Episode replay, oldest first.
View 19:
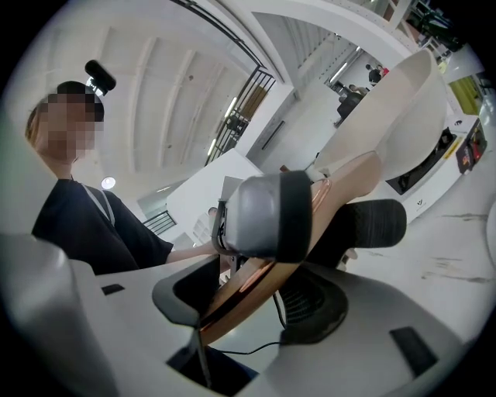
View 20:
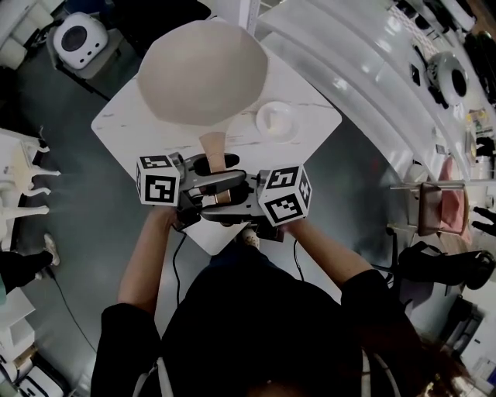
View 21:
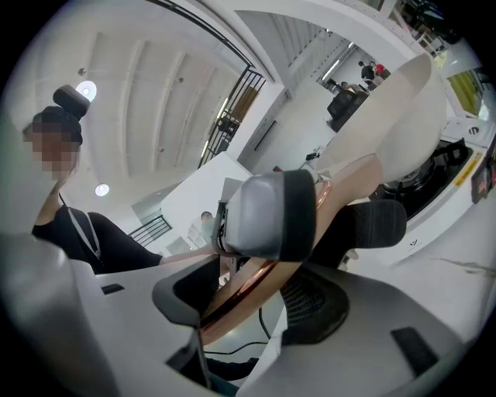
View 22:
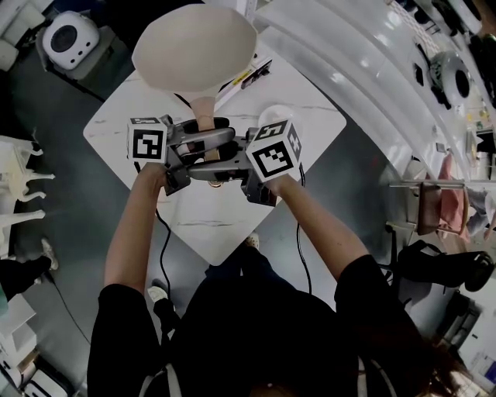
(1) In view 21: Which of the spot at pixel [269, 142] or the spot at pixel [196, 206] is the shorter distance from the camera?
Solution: the spot at pixel [196, 206]
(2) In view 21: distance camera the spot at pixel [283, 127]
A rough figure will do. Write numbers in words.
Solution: three hundred forty-two centimetres
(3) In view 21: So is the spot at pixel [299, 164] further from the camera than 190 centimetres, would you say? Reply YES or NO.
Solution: YES
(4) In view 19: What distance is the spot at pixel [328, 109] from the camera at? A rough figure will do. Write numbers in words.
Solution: two hundred sixty-eight centimetres
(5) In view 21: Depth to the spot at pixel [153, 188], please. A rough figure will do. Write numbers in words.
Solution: four hundred seventy-four centimetres
